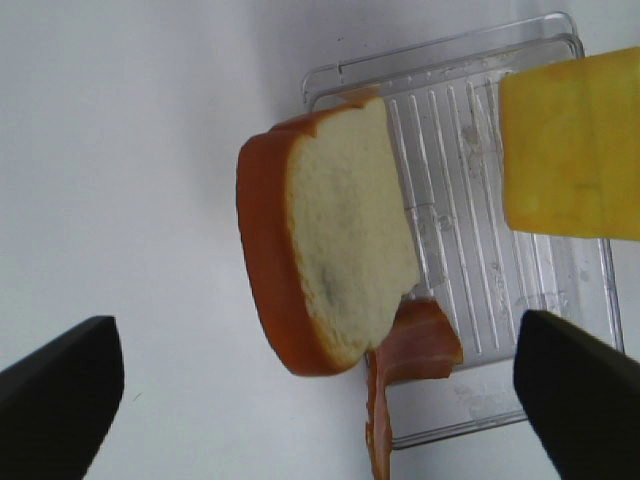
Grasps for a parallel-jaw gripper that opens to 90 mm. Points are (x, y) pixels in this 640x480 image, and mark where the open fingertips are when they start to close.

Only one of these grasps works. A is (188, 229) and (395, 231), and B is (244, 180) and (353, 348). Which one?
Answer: A

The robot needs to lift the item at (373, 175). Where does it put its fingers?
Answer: [[219, 233], [423, 239]]

